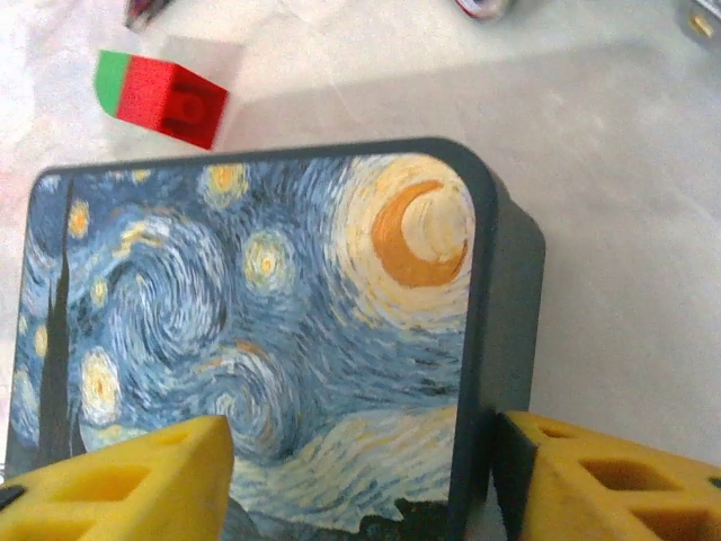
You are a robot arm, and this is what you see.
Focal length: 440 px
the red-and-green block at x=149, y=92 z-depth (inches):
8.0
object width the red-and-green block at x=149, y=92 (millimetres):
31
